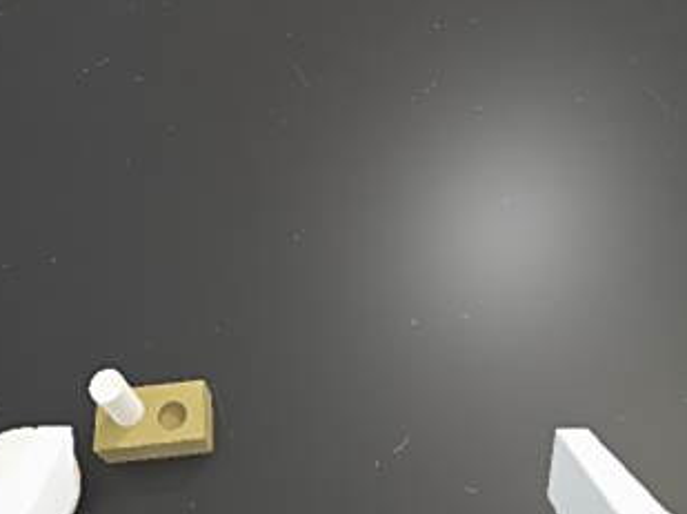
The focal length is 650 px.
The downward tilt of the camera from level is 60 degrees.
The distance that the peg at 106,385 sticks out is 4 cm.
